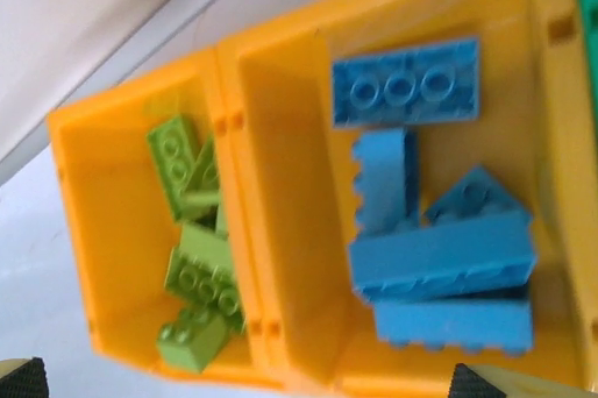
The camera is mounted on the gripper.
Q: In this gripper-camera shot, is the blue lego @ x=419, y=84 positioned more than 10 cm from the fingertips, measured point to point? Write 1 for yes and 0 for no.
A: 1
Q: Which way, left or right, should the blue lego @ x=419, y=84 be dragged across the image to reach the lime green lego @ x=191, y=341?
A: left
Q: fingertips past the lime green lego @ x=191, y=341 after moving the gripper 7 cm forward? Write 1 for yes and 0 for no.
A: 0
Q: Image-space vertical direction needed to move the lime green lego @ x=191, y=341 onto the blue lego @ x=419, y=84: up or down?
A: up
